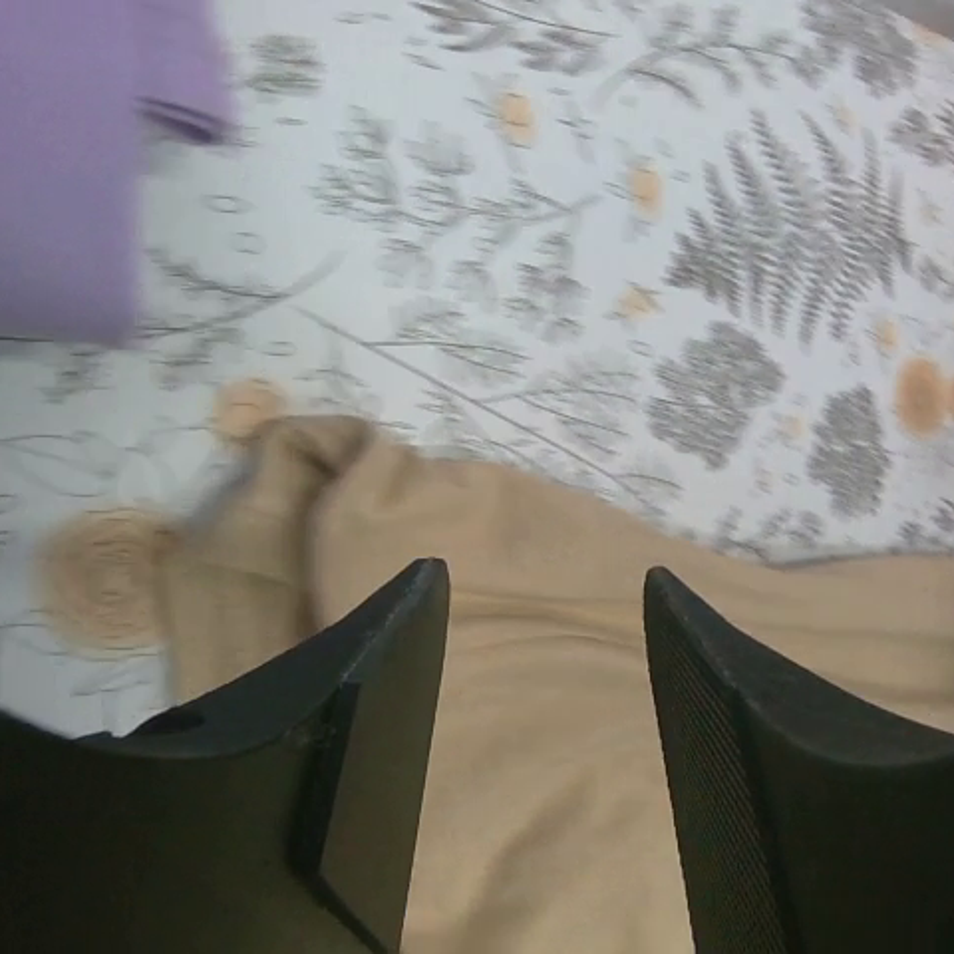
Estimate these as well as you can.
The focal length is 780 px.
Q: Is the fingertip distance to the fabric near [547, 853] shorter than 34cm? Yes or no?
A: Yes
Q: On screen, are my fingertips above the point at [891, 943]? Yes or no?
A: Yes
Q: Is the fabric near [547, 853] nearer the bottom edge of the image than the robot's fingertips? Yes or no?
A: Yes
